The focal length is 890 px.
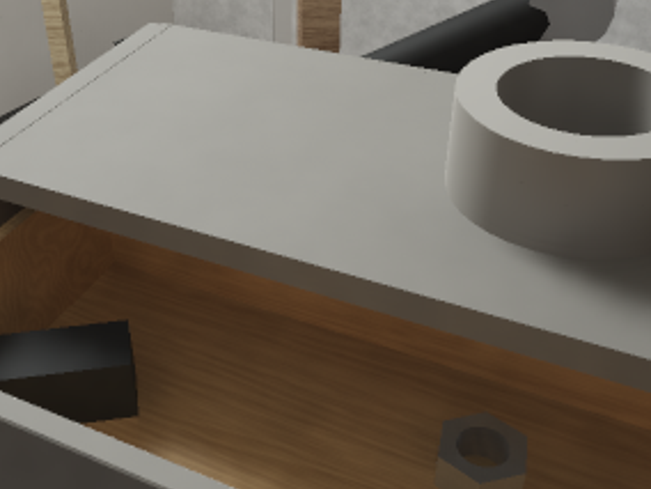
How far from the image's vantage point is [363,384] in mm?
480

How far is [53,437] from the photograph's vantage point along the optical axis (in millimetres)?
320

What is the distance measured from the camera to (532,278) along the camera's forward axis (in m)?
0.38

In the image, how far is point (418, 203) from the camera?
0.42 metres

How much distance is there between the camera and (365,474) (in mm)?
432

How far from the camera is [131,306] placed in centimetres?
52.6
